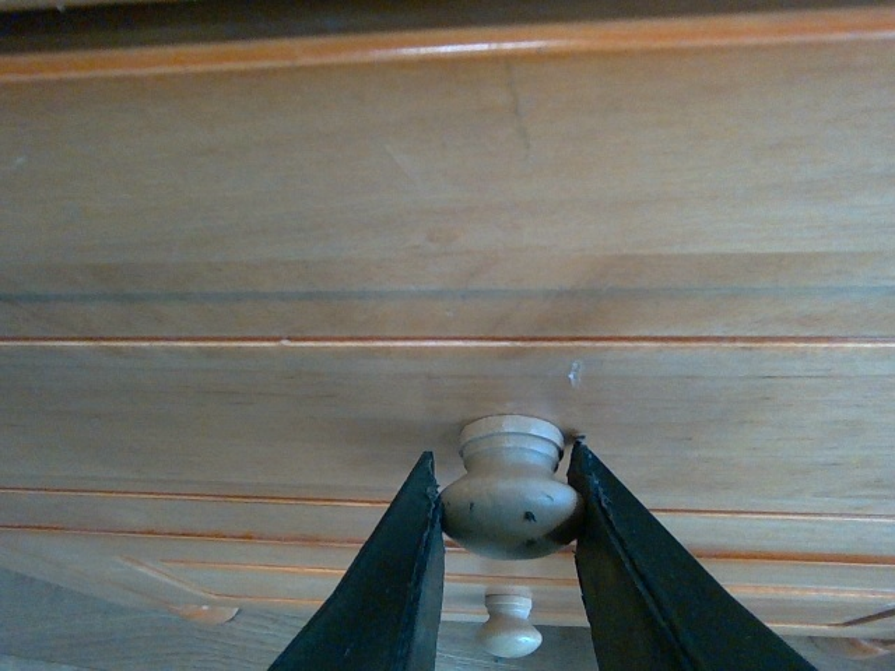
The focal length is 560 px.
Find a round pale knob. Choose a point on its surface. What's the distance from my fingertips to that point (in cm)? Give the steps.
Where the fingertips would meet: at (491, 467), depth ≈ 10.0 cm
Round pale knob: at (508, 635), depth ≈ 20.6 cm
Forward = object depth - fingertip depth = 20.6 - 10.0 = 10.6 cm
Right of the fingertips ≈ 1.5 cm
Down from the fingertips ≈ 8.6 cm
Distance = √(forward² + right² + down²) = √(10.6² + 1.5² + 8.6²) = 13.7 cm
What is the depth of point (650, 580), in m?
0.067
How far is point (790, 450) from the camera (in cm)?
9.1
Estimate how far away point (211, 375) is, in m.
0.080
